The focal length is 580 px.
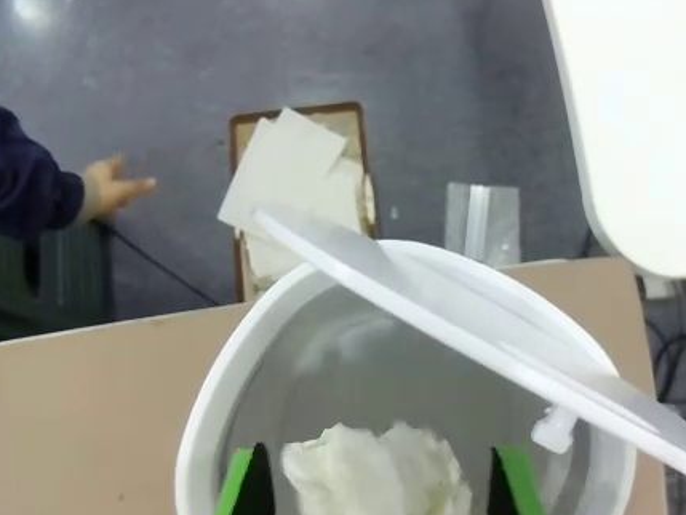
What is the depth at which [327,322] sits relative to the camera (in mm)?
198

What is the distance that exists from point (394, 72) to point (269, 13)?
0.34 m

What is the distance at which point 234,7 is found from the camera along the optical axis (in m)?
1.32

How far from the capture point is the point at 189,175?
1.24 m

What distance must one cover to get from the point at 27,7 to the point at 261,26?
71.4 cm

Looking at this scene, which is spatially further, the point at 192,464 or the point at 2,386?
the point at 2,386

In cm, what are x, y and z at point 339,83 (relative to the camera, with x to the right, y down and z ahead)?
(-1.2, -38.8, 126.8)

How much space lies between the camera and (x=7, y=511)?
0.29m

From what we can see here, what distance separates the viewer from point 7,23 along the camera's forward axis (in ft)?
4.49

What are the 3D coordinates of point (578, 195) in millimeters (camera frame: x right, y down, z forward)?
(504, -141, 1188)

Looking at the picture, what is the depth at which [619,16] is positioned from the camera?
0.34m

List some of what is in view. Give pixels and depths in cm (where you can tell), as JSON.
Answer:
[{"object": "white round bin", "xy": [226, 397], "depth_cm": 17.0}, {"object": "crumpled white paper ball", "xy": [378, 496]}]

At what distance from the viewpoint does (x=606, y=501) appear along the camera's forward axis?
6.16 inches

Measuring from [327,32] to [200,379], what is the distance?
1.16 meters

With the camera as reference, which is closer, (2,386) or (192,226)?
(2,386)

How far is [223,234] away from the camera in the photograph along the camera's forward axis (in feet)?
3.98

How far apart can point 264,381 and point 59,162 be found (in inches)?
50.82
